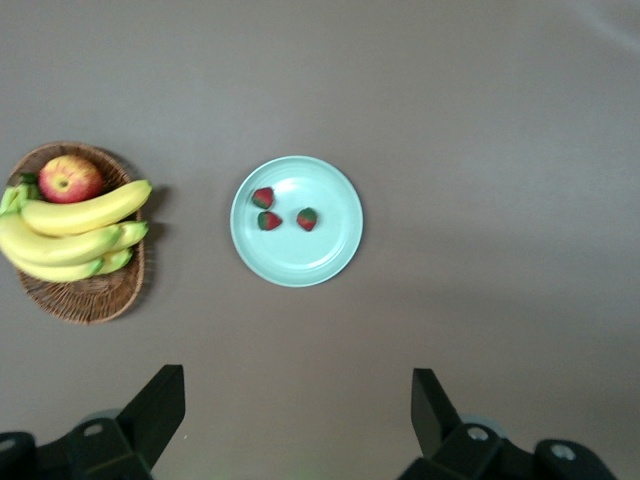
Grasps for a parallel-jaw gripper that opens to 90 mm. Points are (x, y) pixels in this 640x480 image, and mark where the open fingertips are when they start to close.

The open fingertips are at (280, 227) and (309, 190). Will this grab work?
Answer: No

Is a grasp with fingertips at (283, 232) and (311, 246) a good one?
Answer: No

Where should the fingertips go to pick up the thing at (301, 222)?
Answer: [[292, 211], [321, 225]]

